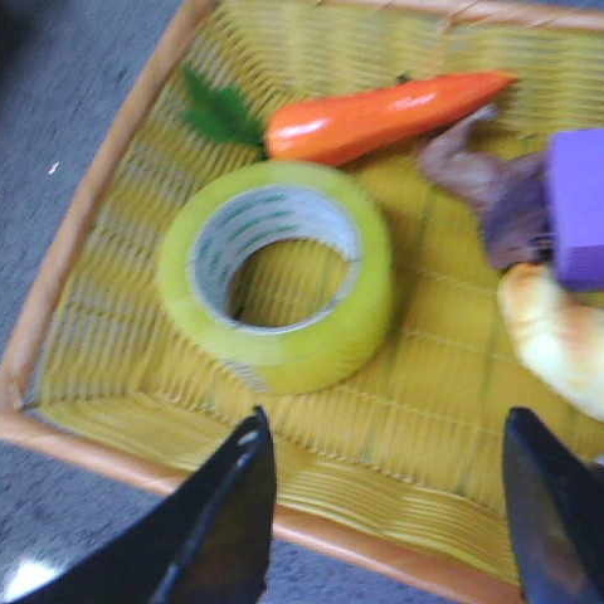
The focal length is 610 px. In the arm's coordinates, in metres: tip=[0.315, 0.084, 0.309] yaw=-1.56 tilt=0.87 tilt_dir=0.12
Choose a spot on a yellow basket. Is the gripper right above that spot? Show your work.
Yellow basket: pixel (389, 453)
Going straight down, the gripper lands at: (430, 536)
Error right in the picture: about -0.021 m
Error up in the picture: about 0.044 m
Picture right, in the arm's axes = (cos(yaw), sin(yaw)) = (cos(-1.56), sin(-1.56)) = (0.011, -1.000)
Picture up, in the arm's axes = (-sin(yaw), cos(yaw)) = (1.000, 0.011)
Move = error right * picture right + error up * picture up = -0.021 * (0.011, -1.000) + 0.044 * (1.000, 0.011) = (0.044, 0.021) m
Target = tip + move = (0.315, 0.084) + (0.044, 0.021) = (0.359, 0.105) m
Distance to move = sqrt(0.044^2 + 0.021^2) = 0.049 m
Lined up (within 0.02 m)? 0.049 >= 0.02, so no
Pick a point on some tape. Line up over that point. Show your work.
Tape: pixel (263, 204)
Going straight down, the gripper lands at: (430, 536)
Error right in the picture: about -0.077 m
Error up in the picture: about 0.166 m
Picture right, in the arm's axes = (cos(yaw), sin(yaw)) = (cos(-1.56), sin(-1.56)) = (0.011, -1.000)
Picture up, in the arm's axes = (-sin(yaw), cos(yaw)) = (1.000, 0.011)
Move = error right * picture right + error up * picture up = -0.077 * (0.011, -1.000) + 0.166 * (1.000, 0.011) = (0.165, 0.079) m
Target = tip + move = (0.315, 0.084) + (0.165, 0.079) = (0.480, 0.163) m
Distance to move = sqrt(0.165^2 + 0.079^2) = 0.183 m
Already lined up (within 0.02 m)? 0.183 >= 0.02, so no
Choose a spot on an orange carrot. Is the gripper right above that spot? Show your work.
Orange carrot: pixel (330, 131)
Going straight down, the gripper lands at: (430, 536)
Error right in the picture: about -0.043 m
Error up in the picture: about 0.214 m
Picture right, in the arm's axes = (cos(yaw), sin(yaw)) = (cos(-1.56), sin(-1.56)) = (0.011, -1.000)
Picture up, in the arm's axes = (-sin(yaw), cos(yaw)) = (1.000, 0.011)
Move = error right * picture right + error up * picture up = -0.043 * (0.011, -1.000) + 0.214 * (1.000, 0.011) = (0.214, 0.045) m
Target = tip + move = (0.315, 0.084) + (0.214, 0.045) = (0.529, 0.129) m
Distance to move = sqrt(0.214^2 + 0.045^2) = 0.219 m
Lined up (within 0.02 m)? 0.219 >= 0.02, so no
